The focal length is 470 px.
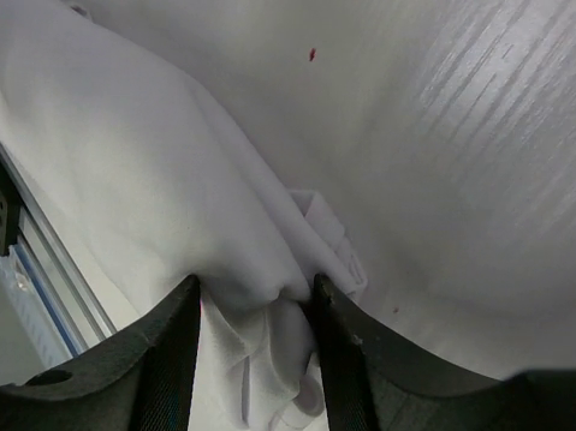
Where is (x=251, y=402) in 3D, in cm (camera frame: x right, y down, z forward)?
(-1.2, 6.1, 15.1)

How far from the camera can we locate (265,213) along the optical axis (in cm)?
14.6

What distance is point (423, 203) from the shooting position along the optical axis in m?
0.132

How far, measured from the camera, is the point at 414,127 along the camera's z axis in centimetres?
13.0

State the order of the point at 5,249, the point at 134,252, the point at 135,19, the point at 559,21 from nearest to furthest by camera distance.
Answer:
the point at 559,21, the point at 134,252, the point at 135,19, the point at 5,249

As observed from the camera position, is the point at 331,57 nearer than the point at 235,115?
Yes

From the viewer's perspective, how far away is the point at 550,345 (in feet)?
0.384

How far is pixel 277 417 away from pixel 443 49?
0.401 feet

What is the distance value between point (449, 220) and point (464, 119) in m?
0.027

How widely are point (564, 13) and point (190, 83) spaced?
115 mm

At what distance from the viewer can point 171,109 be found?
0.154m

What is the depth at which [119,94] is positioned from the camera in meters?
0.157

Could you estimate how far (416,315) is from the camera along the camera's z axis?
140 mm

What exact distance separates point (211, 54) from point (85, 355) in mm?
127

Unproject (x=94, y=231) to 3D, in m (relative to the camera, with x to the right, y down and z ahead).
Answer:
(-0.073, 0.006, 0.174)

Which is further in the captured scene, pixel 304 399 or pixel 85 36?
pixel 85 36

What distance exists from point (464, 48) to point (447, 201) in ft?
0.126

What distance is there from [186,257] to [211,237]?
1.1cm

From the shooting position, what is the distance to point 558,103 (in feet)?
0.349

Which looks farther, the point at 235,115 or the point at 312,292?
the point at 235,115

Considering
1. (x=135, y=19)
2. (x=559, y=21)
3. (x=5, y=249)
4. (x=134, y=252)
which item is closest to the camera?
(x=559, y=21)

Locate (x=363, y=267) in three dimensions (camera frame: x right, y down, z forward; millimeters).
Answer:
(24, 16, 150)

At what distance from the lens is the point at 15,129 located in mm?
182
